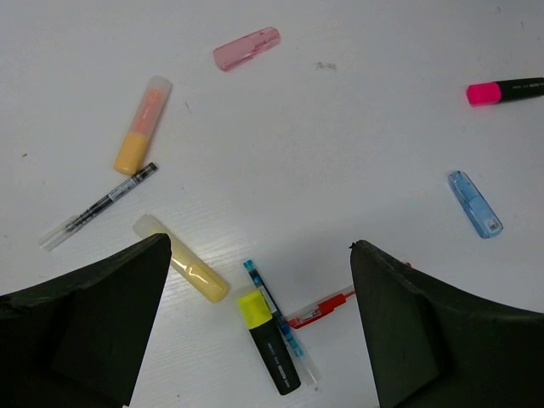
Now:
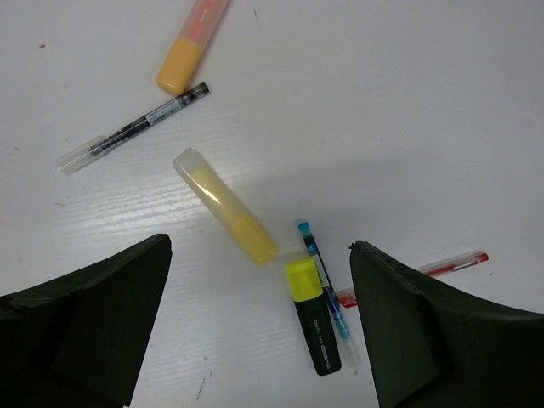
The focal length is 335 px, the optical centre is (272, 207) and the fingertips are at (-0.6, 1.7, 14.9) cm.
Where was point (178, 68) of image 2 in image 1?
[130, 155]
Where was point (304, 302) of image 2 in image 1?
[256, 328]
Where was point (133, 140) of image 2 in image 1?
[100, 215]
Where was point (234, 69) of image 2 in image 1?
[175, 149]
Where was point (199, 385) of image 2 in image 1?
out of view
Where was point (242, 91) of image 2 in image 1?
[184, 164]
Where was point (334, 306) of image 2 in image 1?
[284, 328]
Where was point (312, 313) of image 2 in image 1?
[264, 337]
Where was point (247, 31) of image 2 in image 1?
[183, 119]
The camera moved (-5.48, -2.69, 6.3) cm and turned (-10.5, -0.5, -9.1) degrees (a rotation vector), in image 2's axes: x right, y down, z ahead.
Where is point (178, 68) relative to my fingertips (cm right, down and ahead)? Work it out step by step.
In image 1: (130, 155)
Lens distortion: small
With the camera's turn undone = (130, 155) rotated by (10.5, 0.5, 9.1) degrees = (141, 67)
Disparity in x = 141 − 178 = -37 px
Pixels from centre = 141 − 272 = -131 px
Depth = (focal length × move right − pixels from centre × move ahead) / disparity = (335 × (-5.48) − (-131) × 6.3) / (-37) = (-1835.8 − (-825.3)) / (-37) = -1010.5 / (-37) = 27.3 cm
Right of the camera = (x − centre x) × depth / focal length = (178 − 272) × 27.3 / 335 = -7.7 cm
Down from the camera = (y − centre y) × depth / focal length = (68 − 207) × 27.3 / 335 = -11.3 cm
Offset = (right, down, depth) − fingertips = (-7.7, -11.3, 27.3) − (-0.6, 1.7, 14.9) = (-7.1, -13.0, 12.4) cm
Would closing now pinch that exact spot? no
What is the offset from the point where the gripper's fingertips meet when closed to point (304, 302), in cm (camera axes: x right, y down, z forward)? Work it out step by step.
In image 1: (256, 328)
Lens distortion: small
With the camera's turn undone = (256, 328) rotated by (10.5, 0.5, 9.1) degrees = (246, 259)
Disparity in x = 246 − 304 = -58 px
Pixels from centre = 246 − 272 = -26 px
Depth = (focal length × move right − pixels from centre × move ahead) / disparity = (335 × (-5.48) − (-26) × 6.3) / (-58) = (-1835.8 − (-163.8)) / (-58) = -1672 / (-58) = 28.8 cm
Right of the camera = (x − centre x) × depth / focal length = (304 − 272) × 28.8 / 335 = 2.8 cm
Down from the camera = (y − centre y) × depth / focal length = (302 − 207) × 28.8 / 335 = 8.2 cm
Offset = (right, down, depth) − fingertips = (2.8, 8.2, 28.8) − (-0.6, 1.7, 14.9) = (3.4, 6.5, 13.9) cm
Would closing now pinch that exact spot? no
